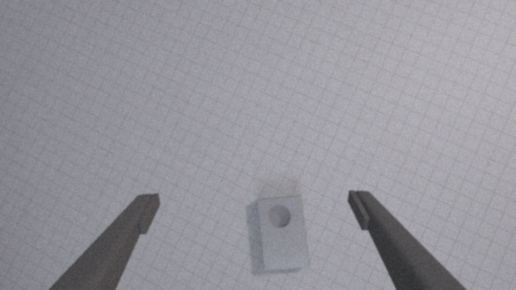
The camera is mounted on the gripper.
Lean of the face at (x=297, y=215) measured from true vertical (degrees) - 90 degrees
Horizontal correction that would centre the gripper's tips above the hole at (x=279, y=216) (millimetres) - 28 millimetres
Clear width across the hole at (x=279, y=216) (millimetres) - 20 millimetres
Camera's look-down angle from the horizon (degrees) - 82 degrees
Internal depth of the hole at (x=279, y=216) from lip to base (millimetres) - 10 millimetres
